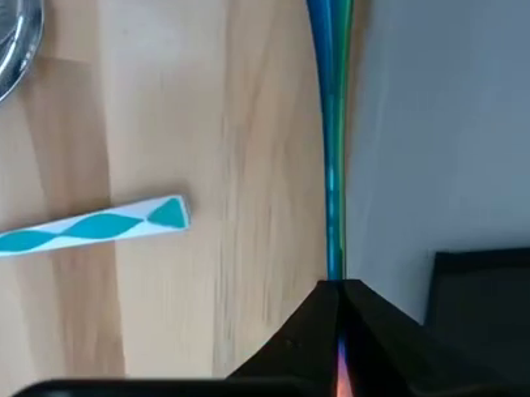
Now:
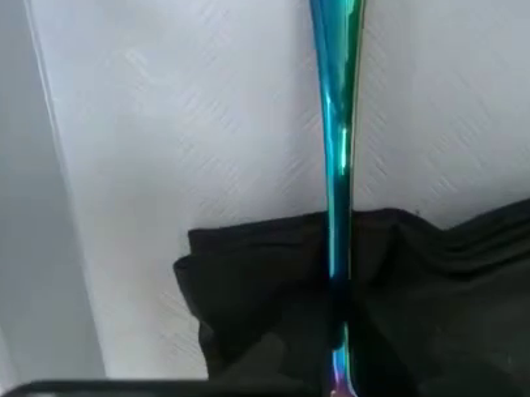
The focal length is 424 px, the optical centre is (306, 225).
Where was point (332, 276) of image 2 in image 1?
moved
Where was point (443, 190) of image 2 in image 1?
out of view
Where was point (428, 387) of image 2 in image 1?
on the gripper
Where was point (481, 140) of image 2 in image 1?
out of view
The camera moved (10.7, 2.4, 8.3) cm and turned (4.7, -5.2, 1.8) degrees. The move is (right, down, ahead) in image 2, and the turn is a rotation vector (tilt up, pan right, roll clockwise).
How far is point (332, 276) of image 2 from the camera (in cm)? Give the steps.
Same point in image 1: it moved, so can't triangulate
Estimated depth ≈ 11.6 cm
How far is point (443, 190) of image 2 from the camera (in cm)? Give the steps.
Same point in image 1: out of view, so can't triangulate
Estimated depth ≈ 11.3 cm
